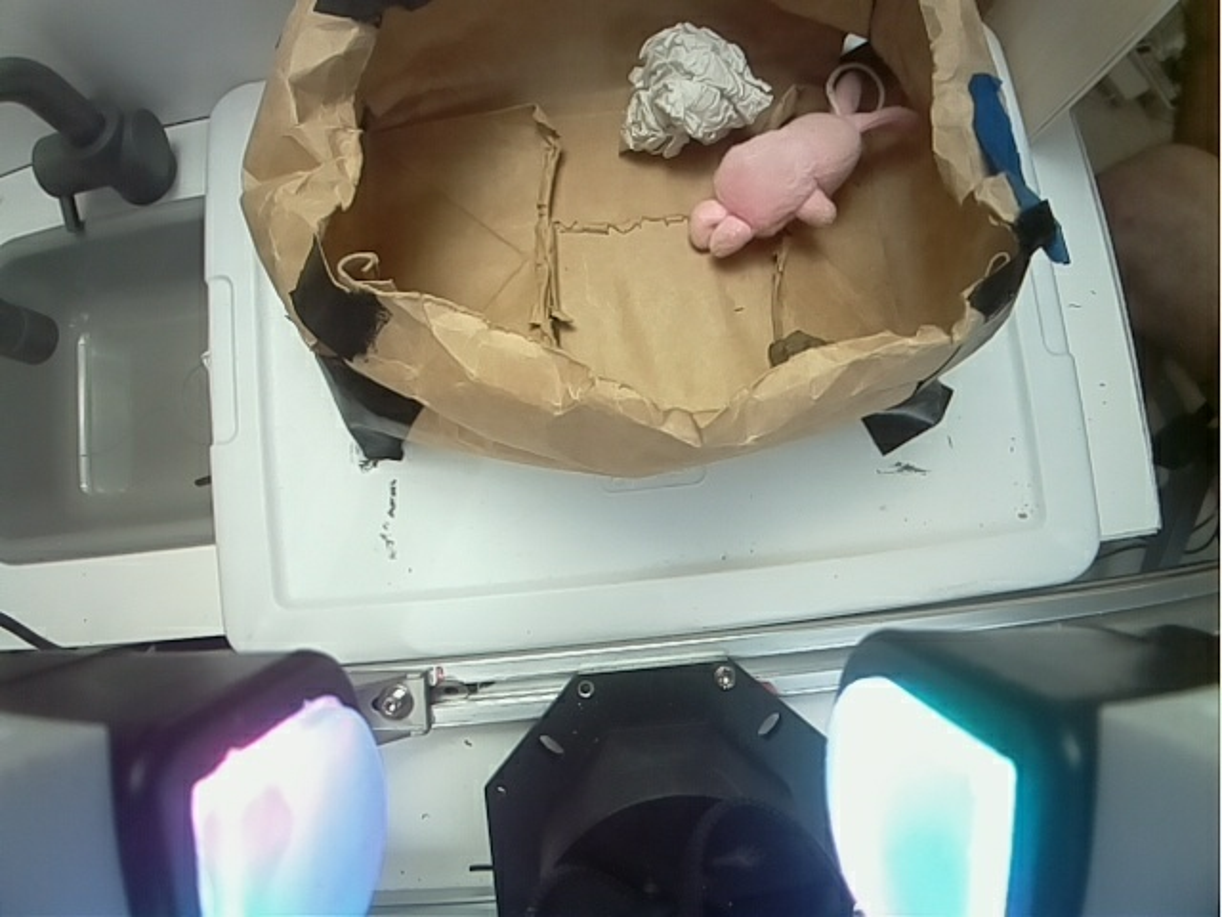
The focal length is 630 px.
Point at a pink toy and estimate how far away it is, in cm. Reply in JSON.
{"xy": [785, 176], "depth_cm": 25.4}
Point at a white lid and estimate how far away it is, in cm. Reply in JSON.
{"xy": [631, 543], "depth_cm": 28.7}
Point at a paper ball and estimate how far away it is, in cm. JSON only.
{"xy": [692, 86], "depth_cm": 25.8}
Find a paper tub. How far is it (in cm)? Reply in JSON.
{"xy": [571, 411], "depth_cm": 16.7}
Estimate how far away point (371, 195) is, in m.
0.30
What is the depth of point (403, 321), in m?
0.17
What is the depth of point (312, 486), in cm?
29.7
